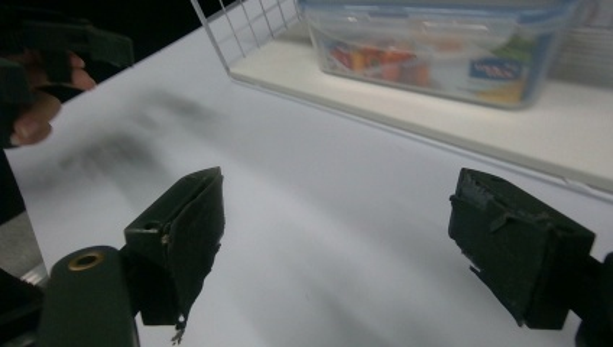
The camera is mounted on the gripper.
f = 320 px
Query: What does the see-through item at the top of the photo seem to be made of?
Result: It seems to be made of clear plastic.
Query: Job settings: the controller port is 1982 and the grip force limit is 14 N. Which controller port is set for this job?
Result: The controller port is set to 1982.
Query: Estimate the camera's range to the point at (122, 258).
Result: 6.3 cm.
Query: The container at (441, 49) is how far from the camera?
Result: 20.5 cm.
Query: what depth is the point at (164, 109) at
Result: 36.9 cm.
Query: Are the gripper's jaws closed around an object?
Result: No, they are empty.
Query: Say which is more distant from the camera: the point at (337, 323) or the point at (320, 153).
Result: The point at (320, 153).
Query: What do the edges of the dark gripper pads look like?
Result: The edges look rough and ragged, with small torn bits sticking out.
